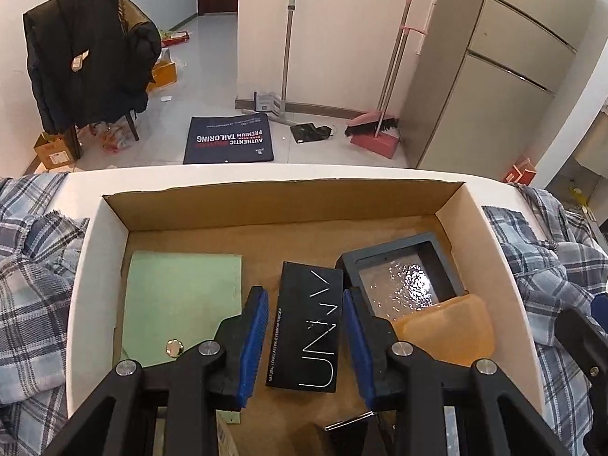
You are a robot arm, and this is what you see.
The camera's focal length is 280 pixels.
Input: Estimate the width of the black box at x=304, y=350: is it above 2 centimeters?
Output: yes
Input: In the image, should the black box at x=304, y=350 move up or down to reach the cardboard box at x=273, y=223?
Output: up
